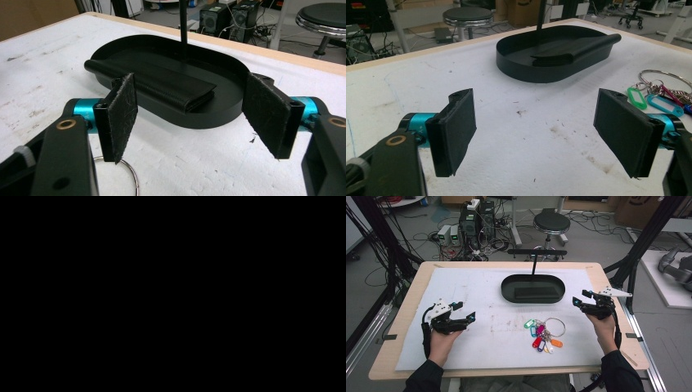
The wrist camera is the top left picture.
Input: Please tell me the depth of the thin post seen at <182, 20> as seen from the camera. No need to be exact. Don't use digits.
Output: thirty-one centimetres
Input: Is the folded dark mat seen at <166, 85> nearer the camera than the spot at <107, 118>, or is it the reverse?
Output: the spot at <107, 118>
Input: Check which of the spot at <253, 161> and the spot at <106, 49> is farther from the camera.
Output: the spot at <106, 49>
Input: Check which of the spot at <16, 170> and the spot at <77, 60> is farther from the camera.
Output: the spot at <77, 60>
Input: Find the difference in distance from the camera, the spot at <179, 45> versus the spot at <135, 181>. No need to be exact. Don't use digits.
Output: seventeen centimetres
